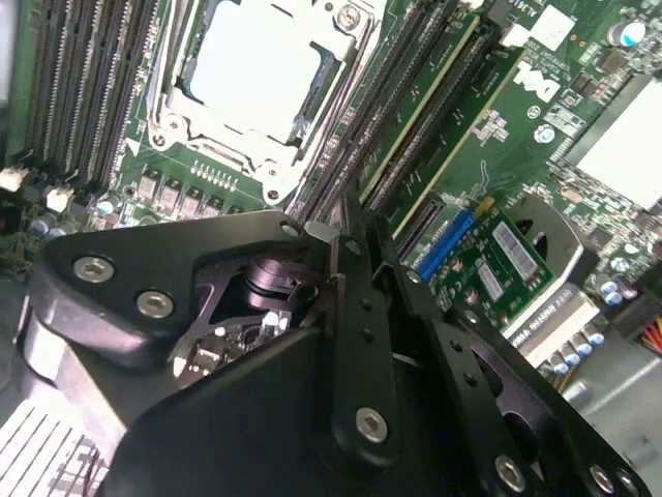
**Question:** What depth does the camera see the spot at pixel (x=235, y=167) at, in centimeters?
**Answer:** 19 cm

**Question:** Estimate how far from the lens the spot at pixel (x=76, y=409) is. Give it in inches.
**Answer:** 3 in

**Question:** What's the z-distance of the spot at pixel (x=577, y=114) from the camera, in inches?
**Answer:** 7 in

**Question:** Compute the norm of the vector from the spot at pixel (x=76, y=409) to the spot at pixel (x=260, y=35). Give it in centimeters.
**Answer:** 14 cm

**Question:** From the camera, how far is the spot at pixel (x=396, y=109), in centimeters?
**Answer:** 17 cm

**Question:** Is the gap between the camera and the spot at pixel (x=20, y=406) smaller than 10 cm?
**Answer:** no

